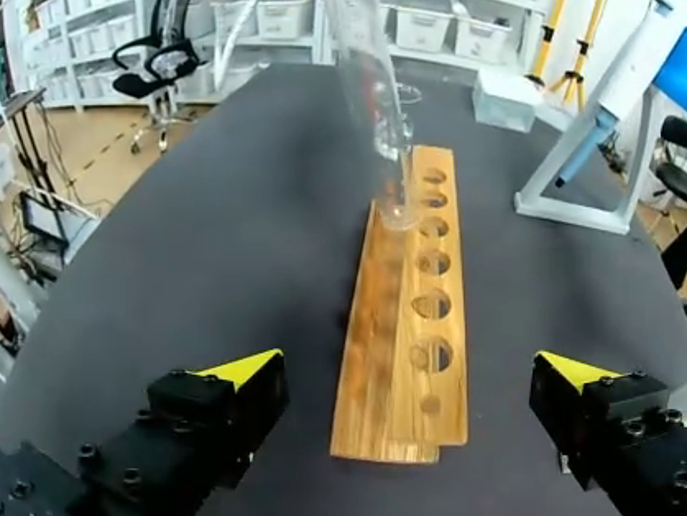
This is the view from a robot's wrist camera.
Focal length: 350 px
From where the camera stands, is pixel x=176, y=2 or pixel x=577, y=273 closer?

Pixel x=577, y=273.

please estimate depth for pixel x=194, y=352

~250 millimetres.

How far is pixel x=186, y=158 from where the picture was taken?

~428 millimetres.

What's the camera's distance to pixel x=229, y=189?

~382 millimetres.

When you look at this picture and think about how far things are from the camera, which would you say is nearer, pixel x=382, y=375 or pixel x=227, y=314?

Pixel x=382, y=375.

